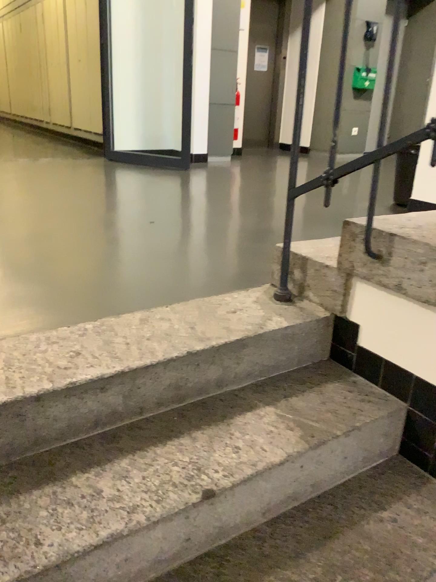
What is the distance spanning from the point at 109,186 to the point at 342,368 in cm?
246

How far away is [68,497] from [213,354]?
1.67 feet

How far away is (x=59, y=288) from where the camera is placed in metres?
1.61

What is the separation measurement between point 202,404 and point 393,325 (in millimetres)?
569

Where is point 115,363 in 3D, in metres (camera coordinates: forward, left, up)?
(1.17, 0.24, -0.19)

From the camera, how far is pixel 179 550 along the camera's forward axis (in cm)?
102

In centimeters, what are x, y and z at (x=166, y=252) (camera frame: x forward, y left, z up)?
(205, 22, 14)

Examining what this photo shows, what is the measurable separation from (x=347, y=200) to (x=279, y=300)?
6.11 ft

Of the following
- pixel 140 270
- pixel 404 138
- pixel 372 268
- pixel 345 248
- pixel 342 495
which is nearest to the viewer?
pixel 404 138

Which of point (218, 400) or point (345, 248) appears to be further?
point (345, 248)

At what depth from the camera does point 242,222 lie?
2.59m

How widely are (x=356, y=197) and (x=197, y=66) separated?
7.27 feet

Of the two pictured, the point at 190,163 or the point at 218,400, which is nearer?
the point at 218,400

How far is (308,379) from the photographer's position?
4.76 ft

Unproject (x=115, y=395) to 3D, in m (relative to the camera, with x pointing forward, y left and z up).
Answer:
(1.17, 0.25, -0.27)

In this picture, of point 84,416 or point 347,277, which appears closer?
point 84,416

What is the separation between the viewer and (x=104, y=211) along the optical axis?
2715 mm

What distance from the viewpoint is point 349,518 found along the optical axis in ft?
3.80

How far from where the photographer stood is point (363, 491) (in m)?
1.25

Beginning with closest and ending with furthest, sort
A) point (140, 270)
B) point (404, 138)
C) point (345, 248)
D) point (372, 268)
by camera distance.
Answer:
1. point (404, 138)
2. point (372, 268)
3. point (345, 248)
4. point (140, 270)

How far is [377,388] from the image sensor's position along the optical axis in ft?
4.55

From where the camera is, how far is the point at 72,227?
2.37 metres

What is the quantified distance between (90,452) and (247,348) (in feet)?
1.65
